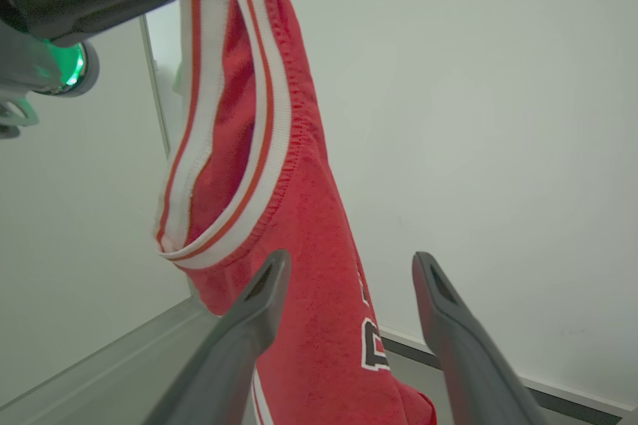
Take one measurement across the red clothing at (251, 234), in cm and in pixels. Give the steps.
Physical size ≈ 9.1 cm
Opposite edges: (173, 262), (341, 203)
Size in the image = √((341 - 173)² + (262 - 203)²) = 178 px
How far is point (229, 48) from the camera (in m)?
0.129
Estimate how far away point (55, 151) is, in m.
0.583
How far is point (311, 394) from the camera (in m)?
0.143
